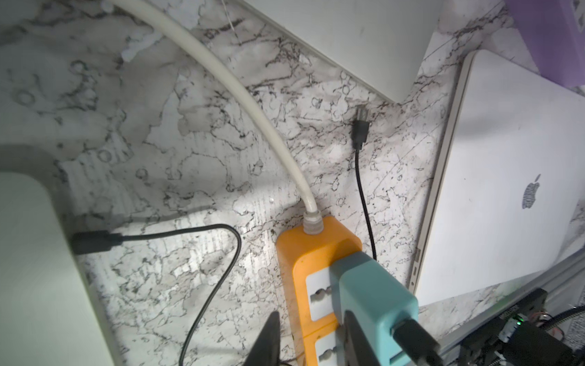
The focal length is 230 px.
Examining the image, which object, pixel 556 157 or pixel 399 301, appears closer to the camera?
pixel 399 301

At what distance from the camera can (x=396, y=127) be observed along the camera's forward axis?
0.167 metres

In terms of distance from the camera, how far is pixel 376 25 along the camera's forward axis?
0.130 m

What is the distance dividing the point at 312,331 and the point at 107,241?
4.68 inches

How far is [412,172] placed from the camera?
184 millimetres

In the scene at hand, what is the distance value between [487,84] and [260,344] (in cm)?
22.3

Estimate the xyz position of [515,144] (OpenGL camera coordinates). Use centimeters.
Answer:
(20.6, 3.3, -20.3)

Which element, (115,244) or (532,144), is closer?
(115,244)

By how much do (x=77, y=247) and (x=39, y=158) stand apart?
38 millimetres

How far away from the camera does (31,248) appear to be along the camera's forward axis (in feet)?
0.323

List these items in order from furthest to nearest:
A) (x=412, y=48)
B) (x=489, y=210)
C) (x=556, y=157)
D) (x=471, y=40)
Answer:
(x=556, y=157)
(x=489, y=210)
(x=471, y=40)
(x=412, y=48)

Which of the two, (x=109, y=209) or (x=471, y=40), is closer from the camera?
(x=109, y=209)

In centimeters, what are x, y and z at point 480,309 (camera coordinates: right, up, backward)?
(25.5, -16.0, -29.3)

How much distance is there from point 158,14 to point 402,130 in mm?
156

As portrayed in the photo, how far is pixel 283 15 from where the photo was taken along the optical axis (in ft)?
0.371

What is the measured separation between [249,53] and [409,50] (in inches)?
3.80

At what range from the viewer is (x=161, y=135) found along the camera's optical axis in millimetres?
117

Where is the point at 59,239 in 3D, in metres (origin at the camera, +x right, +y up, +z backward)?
(-0.096, -0.022, -0.101)

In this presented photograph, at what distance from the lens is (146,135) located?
0.115 m

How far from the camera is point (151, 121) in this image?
0.375 feet

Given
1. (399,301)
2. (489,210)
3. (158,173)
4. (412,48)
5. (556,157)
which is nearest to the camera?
(399,301)

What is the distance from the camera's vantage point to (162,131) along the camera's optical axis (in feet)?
0.383

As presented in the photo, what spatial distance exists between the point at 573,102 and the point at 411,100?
0.686 feet
